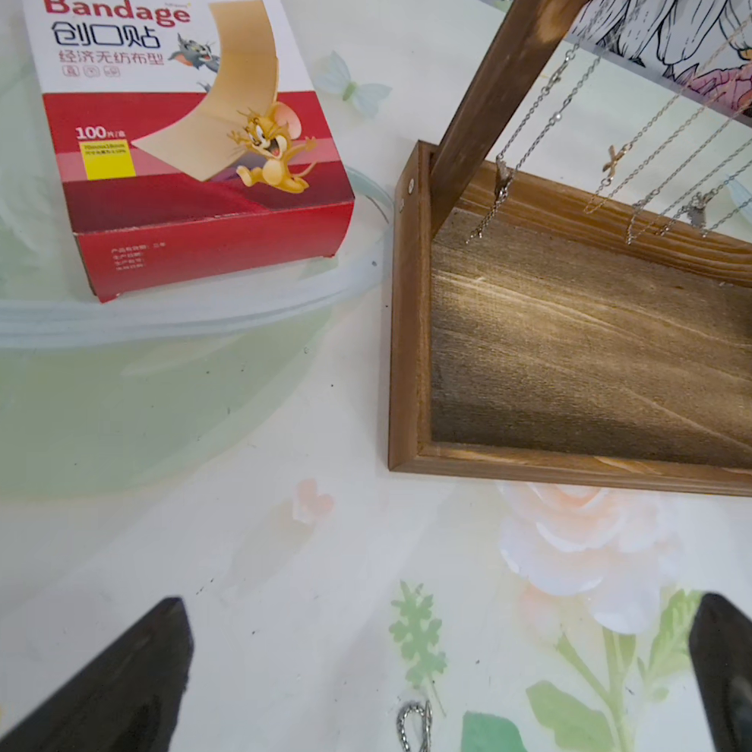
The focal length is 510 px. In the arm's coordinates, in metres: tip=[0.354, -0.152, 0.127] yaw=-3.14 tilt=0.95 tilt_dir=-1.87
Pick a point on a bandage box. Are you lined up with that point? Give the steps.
Bandage box: pixel (175, 111)
Spot straight below the gripper: (328, 605)
Error right in the picture ≈ -0.083 m
Error up in the picture ≈ 0.166 m
Picture right, in the arm's axes = (cos(yaw), sin(yaw)) = (cos(-3.14), sin(-3.14)) = (-1.000, -0.002)
Picture up, in the arm's axes = (-sin(yaw), cos(yaw)) = (0.002, -1.000)
Move = error right * picture right + error up * picture up = -0.083 * (-1.000, -0.002) + 0.166 * (0.002, -1.000) = (0.083, -0.166) m
Target = tip + move = (0.354, -0.152) + (0.083, -0.166) = (0.437, -0.318) m
Distance to move = sqrt(0.083^2 + (-0.166)^2) = 0.186 m
Lined up (within 0.02 m)? 0.186 >= 0.02, so no
